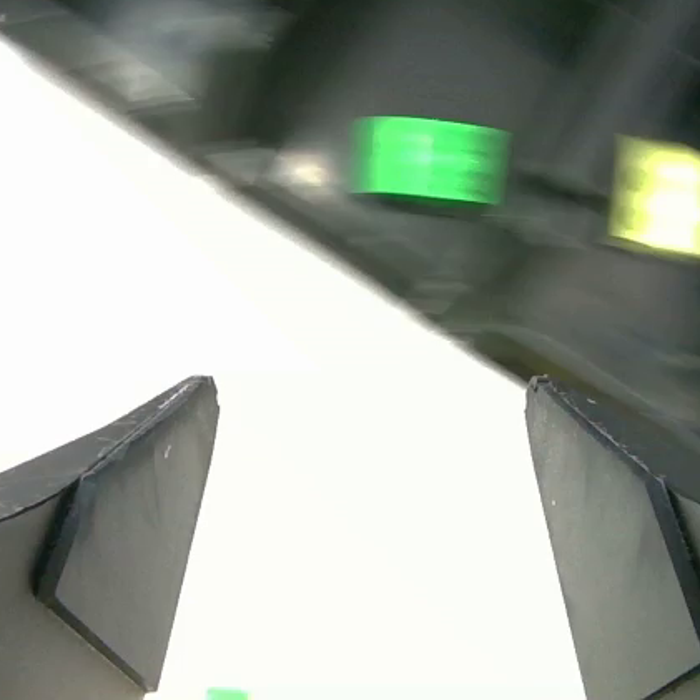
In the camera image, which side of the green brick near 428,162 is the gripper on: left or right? left
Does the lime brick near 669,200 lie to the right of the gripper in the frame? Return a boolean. true
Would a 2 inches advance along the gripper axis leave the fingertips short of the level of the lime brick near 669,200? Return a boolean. true
